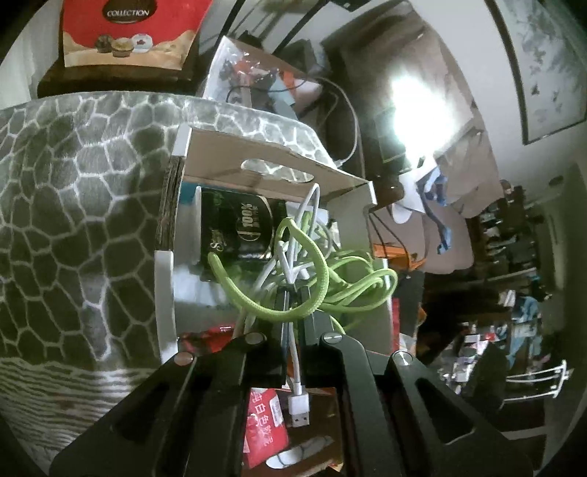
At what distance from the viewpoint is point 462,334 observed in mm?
1148

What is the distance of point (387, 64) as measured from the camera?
0.57m

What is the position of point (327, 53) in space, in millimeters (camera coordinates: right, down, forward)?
(146, -735, 683)

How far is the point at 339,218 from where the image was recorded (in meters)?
0.24

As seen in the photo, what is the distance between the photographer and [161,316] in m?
0.09

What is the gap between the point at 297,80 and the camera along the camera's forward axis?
0.55 meters

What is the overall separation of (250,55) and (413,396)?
2.222ft

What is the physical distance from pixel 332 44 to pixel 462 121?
2.314 ft

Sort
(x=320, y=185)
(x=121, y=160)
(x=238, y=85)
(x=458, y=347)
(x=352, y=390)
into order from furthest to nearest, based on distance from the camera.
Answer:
1. (x=458, y=347)
2. (x=238, y=85)
3. (x=320, y=185)
4. (x=121, y=160)
5. (x=352, y=390)

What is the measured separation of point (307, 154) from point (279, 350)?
0.24 m

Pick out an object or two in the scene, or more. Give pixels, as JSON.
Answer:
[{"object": "white cable", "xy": [297, 367]}]

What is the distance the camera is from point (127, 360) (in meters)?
0.11

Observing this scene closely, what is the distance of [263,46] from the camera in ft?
2.30

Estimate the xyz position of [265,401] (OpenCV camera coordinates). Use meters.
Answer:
(-0.016, 0.100, 0.112)

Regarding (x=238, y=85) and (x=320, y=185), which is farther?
(x=238, y=85)

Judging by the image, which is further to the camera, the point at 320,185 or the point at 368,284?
the point at 320,185

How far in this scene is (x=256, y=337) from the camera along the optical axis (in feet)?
0.27

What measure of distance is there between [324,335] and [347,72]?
30.15 inches
